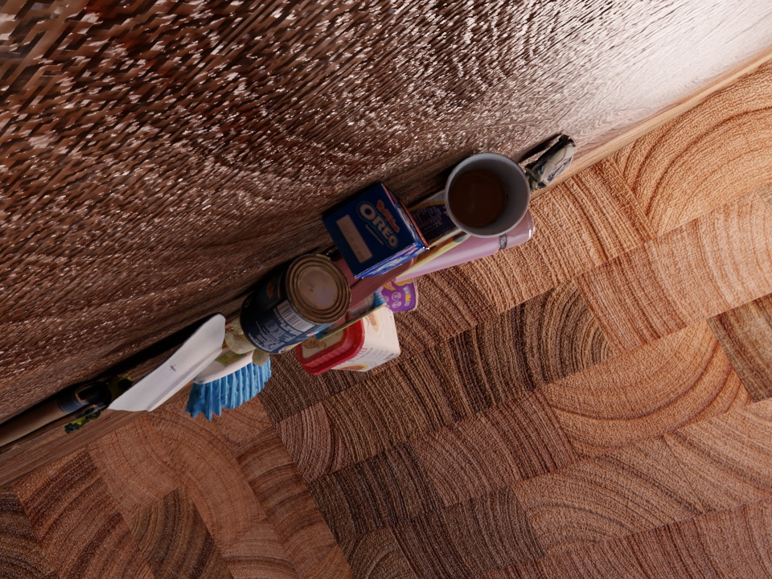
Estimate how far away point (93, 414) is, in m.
0.88
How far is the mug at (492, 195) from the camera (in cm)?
73.8
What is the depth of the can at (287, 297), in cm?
76.1
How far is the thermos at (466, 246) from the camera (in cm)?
98.9
